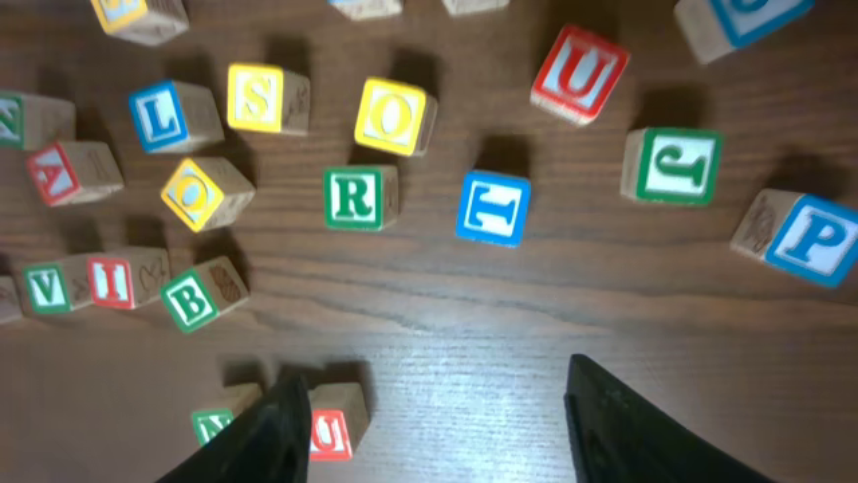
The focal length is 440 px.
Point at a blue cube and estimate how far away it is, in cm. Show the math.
Location: (496, 193)
Endpoints: (487, 242), (499, 174)
Size in the image = √((499 - 487)² + (242 - 174)²) = 69 px
Actual size ≈ 3.1 cm
Distance from the camera = focal length × actual size / size in the image = 440 × 3.1 / 69 = 19.8 cm
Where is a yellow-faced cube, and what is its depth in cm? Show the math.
Location: (397, 106)
Endpoints: (388, 150), (403, 85)
Size in the image = √((403 - 388)² + (150 - 85)²) = 67 px
Actual size ≈ 3.0 cm
Distance from the camera = focal length × actual size / size in the image = 440 × 3.0 / 67 = 19.7 cm
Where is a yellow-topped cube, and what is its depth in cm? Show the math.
Location: (270, 91)
Endpoints: (228, 95), (308, 102)
Size in the image = √((308 - 228)² + (102 - 95)²) = 80 px
Actual size ≈ 3.9 cm
Distance from the camera = focal length × actual size / size in the image = 440 × 3.9 / 80 = 21.4 cm
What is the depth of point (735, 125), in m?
0.198
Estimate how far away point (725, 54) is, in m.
0.179
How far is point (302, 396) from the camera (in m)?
0.089
